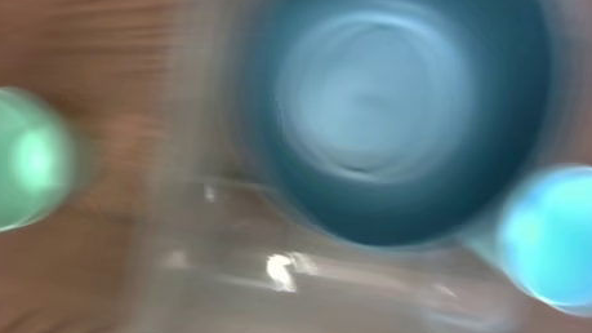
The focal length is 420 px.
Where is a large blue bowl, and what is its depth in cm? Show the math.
Pixel: (403, 67)
Edge pixels: (239, 111), (555, 111)
Size in the image = 555 - 239 = 316 px
Real size ≈ 19.2 cm
Depth = focal length · real size / size in the image = 420 · 19.2 / 316 = 25.5 cm
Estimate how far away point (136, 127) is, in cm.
30.5
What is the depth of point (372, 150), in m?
0.29
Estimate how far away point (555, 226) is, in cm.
22.3
